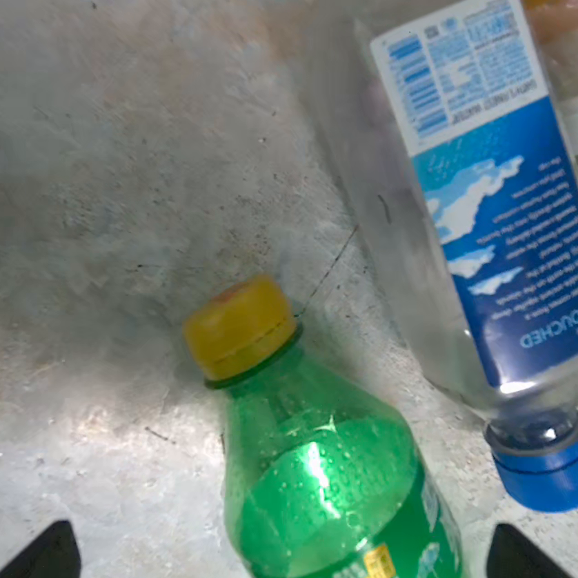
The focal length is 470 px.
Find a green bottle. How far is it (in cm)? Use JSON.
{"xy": [339, 519], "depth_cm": 11.4}
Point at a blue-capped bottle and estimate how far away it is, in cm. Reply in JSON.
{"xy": [436, 114], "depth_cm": 11.4}
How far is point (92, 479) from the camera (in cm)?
16.2
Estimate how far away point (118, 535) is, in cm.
16.5
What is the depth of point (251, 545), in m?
0.121
